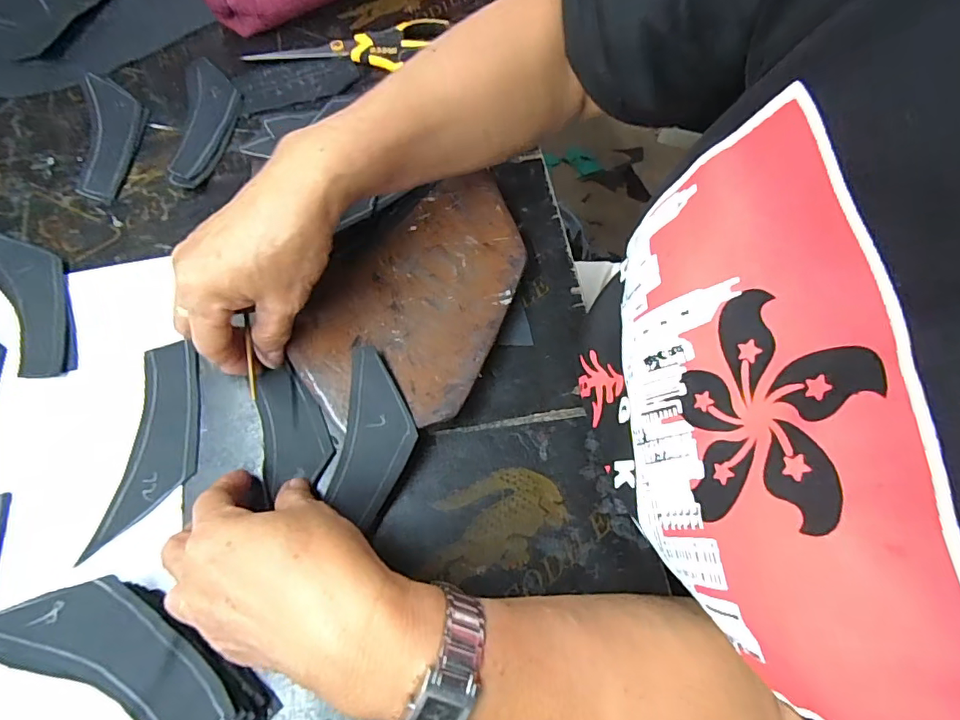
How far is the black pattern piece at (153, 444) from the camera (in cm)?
31.8
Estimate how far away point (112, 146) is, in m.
0.412
